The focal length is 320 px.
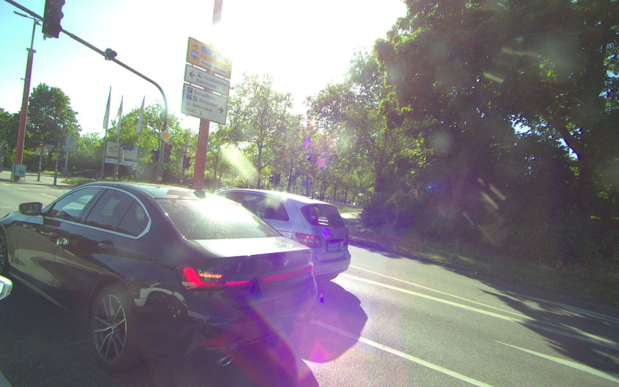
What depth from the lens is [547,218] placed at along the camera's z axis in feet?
40.5

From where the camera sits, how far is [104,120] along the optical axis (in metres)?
33.0

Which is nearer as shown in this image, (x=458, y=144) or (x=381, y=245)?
(x=458, y=144)

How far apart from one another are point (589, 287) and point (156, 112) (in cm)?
4333

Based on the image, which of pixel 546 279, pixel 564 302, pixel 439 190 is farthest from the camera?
pixel 439 190

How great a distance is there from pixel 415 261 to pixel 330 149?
70.6 feet

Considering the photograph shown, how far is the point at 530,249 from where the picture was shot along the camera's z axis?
1118cm

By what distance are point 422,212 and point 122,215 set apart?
48.5ft

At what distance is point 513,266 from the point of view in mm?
10853

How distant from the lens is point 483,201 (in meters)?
15.3

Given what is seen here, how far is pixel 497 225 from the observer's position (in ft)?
42.1

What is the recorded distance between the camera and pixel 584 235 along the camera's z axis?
10926 millimetres

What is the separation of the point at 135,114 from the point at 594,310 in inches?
1733

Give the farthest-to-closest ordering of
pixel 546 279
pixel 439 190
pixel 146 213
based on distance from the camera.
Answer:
pixel 439 190 > pixel 546 279 > pixel 146 213

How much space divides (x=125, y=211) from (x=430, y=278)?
7.45 meters

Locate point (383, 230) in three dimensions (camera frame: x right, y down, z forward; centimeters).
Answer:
(368, 139, 1611)

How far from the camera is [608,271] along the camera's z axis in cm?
1008

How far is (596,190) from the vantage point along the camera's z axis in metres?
15.2

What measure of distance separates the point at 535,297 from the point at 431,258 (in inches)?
145

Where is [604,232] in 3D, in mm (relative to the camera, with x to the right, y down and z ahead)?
(10859, 1067, 11780)

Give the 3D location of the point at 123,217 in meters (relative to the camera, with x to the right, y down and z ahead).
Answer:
(-1.67, 0.13, 2.83)

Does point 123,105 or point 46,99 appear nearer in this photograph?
point 123,105
